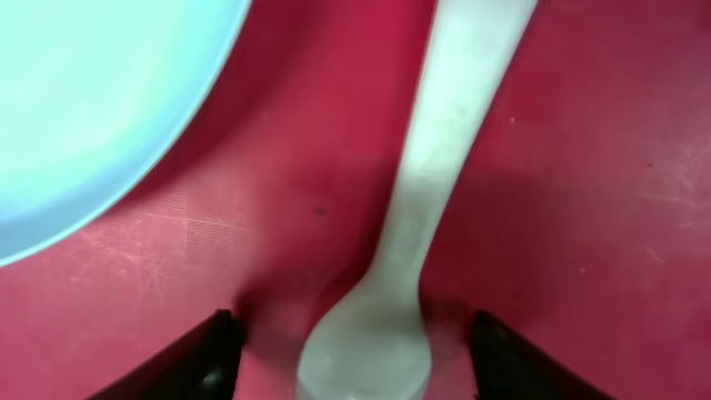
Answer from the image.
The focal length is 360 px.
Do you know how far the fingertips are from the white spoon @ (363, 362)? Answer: About 0.4 in.
